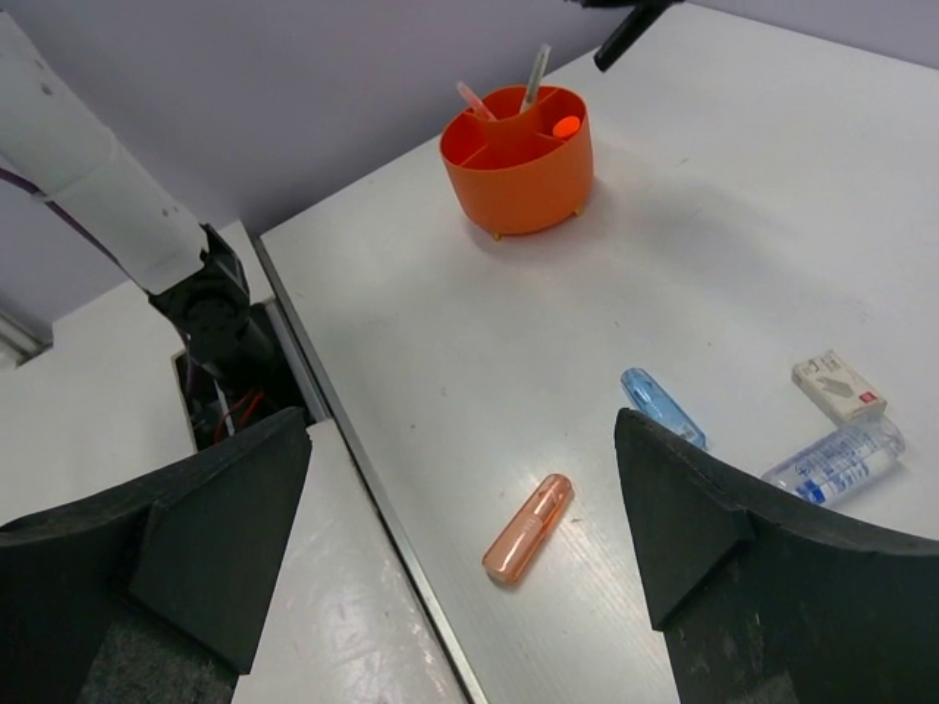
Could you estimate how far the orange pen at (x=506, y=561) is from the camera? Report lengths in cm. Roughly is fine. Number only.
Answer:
38
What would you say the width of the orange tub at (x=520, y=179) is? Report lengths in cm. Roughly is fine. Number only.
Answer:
14
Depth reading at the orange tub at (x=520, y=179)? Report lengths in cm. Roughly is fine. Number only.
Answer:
53
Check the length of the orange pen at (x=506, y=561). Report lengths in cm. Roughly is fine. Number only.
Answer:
9
